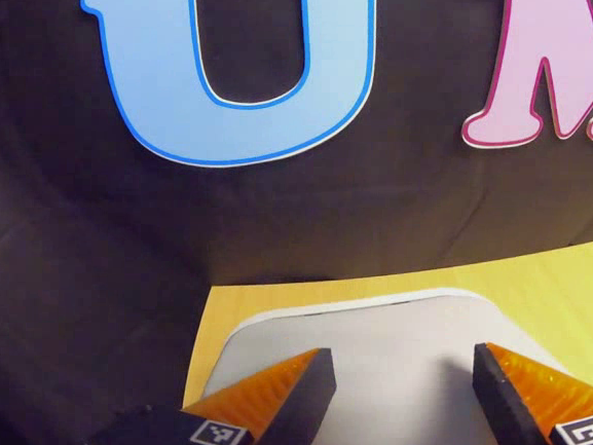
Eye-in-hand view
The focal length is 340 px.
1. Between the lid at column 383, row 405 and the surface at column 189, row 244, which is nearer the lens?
The lid at column 383, row 405
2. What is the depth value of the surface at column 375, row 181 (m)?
0.41 m
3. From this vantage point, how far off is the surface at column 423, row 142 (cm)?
37 cm
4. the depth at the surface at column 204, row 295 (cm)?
65 cm
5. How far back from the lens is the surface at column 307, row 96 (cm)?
32 cm
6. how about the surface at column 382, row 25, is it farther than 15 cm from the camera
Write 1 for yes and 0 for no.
1
